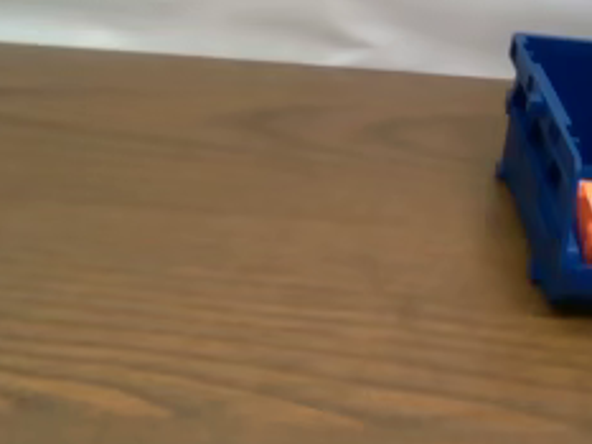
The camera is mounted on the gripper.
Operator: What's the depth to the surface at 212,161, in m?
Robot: Roughly 0.48 metres.
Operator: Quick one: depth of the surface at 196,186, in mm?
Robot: About 457 millimetres.
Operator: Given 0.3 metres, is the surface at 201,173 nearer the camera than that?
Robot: No.
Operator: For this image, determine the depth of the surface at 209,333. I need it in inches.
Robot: The depth is 14 inches.
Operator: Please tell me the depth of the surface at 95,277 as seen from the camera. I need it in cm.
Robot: It's about 39 centimetres away.
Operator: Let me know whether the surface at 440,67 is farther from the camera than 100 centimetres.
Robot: No.
